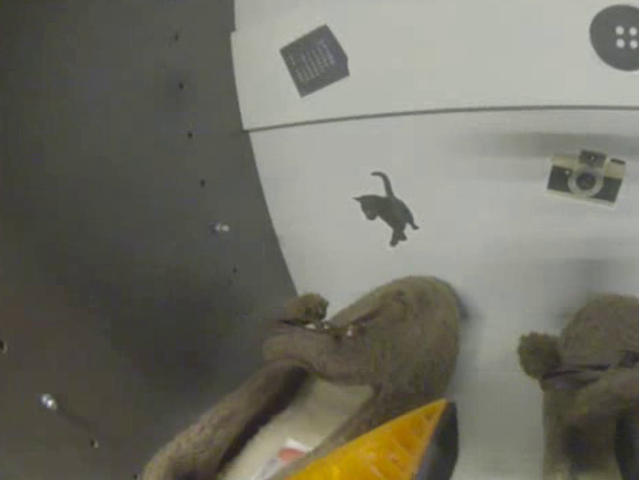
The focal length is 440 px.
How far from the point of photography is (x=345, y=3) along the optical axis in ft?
0.728

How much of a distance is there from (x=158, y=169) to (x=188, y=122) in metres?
0.036

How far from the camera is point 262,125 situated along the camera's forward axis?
278 mm

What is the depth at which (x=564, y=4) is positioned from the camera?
0.565ft

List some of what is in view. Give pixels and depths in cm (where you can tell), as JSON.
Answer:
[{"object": "back panel", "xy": [523, 204], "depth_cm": 23.3}, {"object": "open shoe cabinet", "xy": [101, 189]}]

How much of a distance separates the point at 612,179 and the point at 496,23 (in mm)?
120

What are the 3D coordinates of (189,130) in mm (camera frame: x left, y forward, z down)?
(80, 239, -67)

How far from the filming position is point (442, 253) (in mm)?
271

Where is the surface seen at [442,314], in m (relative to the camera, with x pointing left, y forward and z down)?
(-0.067, 0.237, 0.048)

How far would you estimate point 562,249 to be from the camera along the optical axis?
0.235m

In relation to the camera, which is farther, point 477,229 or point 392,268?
point 392,268

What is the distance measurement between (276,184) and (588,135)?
197mm

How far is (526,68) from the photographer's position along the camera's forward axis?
7.74 inches

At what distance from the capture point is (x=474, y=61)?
0.679ft

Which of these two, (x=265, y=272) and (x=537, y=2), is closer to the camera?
(x=537, y=2)

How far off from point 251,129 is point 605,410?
10.38 inches

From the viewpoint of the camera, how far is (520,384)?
0.231 meters

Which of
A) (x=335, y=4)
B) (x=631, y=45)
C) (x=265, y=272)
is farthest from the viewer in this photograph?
(x=265, y=272)
